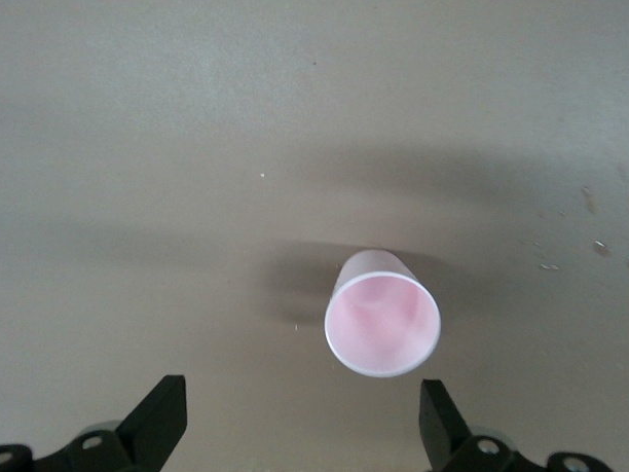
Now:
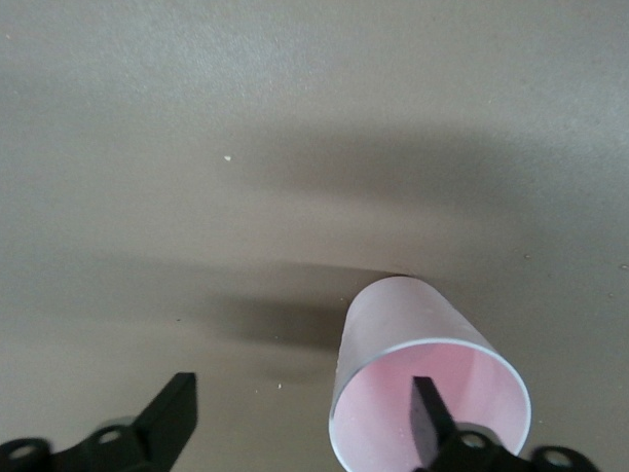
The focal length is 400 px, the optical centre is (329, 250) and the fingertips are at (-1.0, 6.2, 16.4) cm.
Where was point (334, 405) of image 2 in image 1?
[325, 317]
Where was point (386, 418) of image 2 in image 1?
[356, 324]
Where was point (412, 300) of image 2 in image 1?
[377, 260]
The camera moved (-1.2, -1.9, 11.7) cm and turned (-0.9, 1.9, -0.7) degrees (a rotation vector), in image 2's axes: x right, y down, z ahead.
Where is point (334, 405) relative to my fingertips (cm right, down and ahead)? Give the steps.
In image 1: (325, 317)
Lens distortion: small
With the camera's turn undone = (325, 317) rotated by (0.9, -1.9, 0.7) degrees = (311, 310)
Shift in y = 310 - 405 = -95 px
Pixels from centre = 310 - 250 = 60 px
Depth = (focal length * move down - pixels from centre * move ahead) / shift = (400 * (-1.9) - 60 * 11.7) / (-95) = (-760 - 702) / (-95) = -1462 / (-95) = 15.4 cm
Right of the camera = (x - centre x) * depth / focal length = (334 - 329) * 15.4 / 400 = 0.2 cm
Down from the camera = (y - centre y) * depth / focal length = (405 - 250) * 15.4 / 400 = 6.0 cm
Offset = (right, down, depth) - fingertips = (0.2, 6.0, 15.4) - (-1.0, 6.2, 16.4) = (1.2, -0.2, -1.0) cm
Between the fingers? yes
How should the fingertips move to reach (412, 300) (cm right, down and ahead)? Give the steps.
In image 1: (377, 260)
Lens distortion: small
With the camera's turn undone = (377, 260) rotated by (0.9, -1.9, 0.7) degrees = (363, 254)
Shift in x = 363 - 412 = -49 px
Pixels from centre = 363 - 329 = 34 px
Depth = (focal length * move right - pixels from centre * move ahead) / shift = (400 * (-1.2) - 34 * 11.7) / (-49) = (-480 - 397.8) / (-49) = -877.8 / (-49) = 17.9 cm
Right of the camera = (x - centre x) * depth / focal length = (412 - 329) * 17.9 / 400 = 3.7 cm
Down from the camera = (y - centre y) * depth / focal length = (300 - 250) * 17.9 / 400 = 2.2 cm
Offset = (right, down, depth) - fingertips = (3.7, 2.2, 17.9) - (-1.0, 6.2, 16.4) = (4.7, -4.0, 1.5) cm
Between the fingers? no
